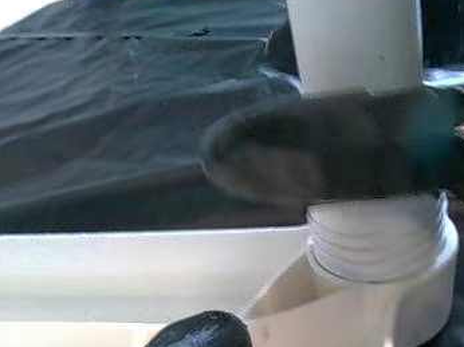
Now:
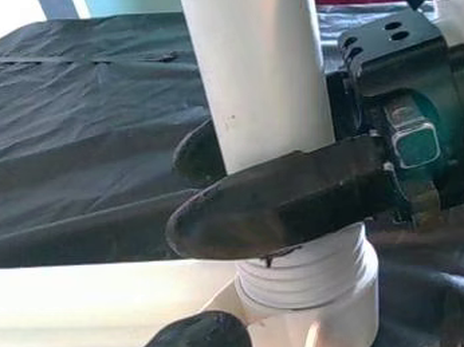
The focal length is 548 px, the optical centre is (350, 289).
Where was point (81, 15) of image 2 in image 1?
out of view
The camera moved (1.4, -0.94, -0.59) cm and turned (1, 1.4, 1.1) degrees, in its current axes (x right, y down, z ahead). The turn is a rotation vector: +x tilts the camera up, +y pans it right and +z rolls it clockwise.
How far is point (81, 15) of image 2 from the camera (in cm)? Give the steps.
Match in image 1: out of view, so can't triangulate
Estimated depth: about 77.6 cm
